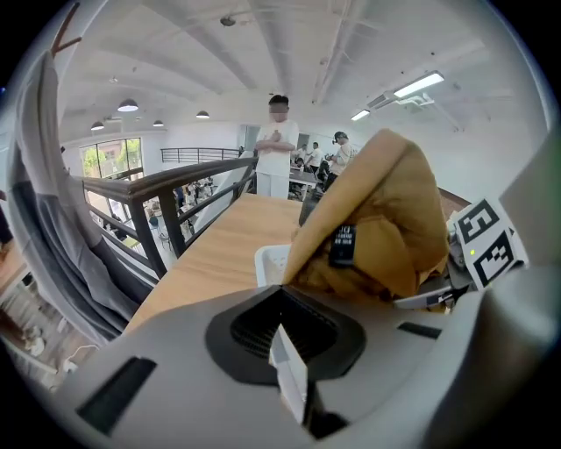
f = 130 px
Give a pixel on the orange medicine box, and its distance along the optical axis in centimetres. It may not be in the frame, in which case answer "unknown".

unknown

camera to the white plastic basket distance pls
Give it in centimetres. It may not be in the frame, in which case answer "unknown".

24

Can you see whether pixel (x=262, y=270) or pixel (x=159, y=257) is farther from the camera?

pixel (x=159, y=257)

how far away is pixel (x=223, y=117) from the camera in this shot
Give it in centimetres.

467

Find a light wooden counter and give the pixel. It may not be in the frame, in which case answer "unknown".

(x=220, y=263)

